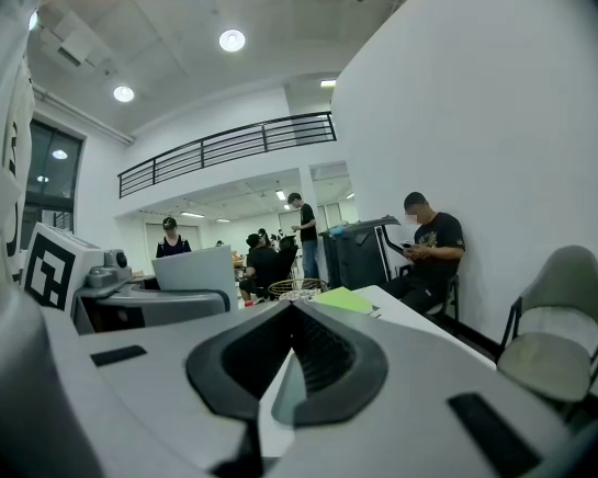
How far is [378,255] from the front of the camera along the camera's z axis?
1495mm

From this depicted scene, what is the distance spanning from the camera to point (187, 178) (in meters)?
3.090

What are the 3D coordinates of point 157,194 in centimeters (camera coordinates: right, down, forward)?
(-339.7, -101.4, 313.0)

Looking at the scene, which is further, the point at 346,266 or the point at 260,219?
the point at 260,219

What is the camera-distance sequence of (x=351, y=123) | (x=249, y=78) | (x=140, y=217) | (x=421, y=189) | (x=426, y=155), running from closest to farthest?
(x=426, y=155)
(x=421, y=189)
(x=351, y=123)
(x=249, y=78)
(x=140, y=217)

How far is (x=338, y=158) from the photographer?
3.028 meters

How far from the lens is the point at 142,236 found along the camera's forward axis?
161.28 inches

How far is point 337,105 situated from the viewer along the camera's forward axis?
2.584 meters

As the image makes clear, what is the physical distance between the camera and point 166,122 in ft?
10.488

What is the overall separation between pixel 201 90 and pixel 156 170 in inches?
93.61

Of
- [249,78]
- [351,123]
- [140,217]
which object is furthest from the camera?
[140,217]

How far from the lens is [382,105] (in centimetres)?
141.6

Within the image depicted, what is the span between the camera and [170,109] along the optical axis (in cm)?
293.5

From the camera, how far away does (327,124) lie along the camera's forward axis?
3182 millimetres

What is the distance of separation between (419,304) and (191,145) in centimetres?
479.5

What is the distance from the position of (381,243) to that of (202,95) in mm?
5040

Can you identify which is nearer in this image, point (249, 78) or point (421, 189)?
point (421, 189)

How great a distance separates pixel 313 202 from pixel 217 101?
371.5cm

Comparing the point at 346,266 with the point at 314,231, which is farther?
the point at 314,231

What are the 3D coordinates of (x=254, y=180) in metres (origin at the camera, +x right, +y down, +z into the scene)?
(-0.937, -1.224, 3.256)

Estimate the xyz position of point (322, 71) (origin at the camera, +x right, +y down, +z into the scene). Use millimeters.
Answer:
(635, -4081, 2936)

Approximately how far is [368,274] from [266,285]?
1.240 metres

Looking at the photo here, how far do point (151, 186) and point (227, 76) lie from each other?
3.362m
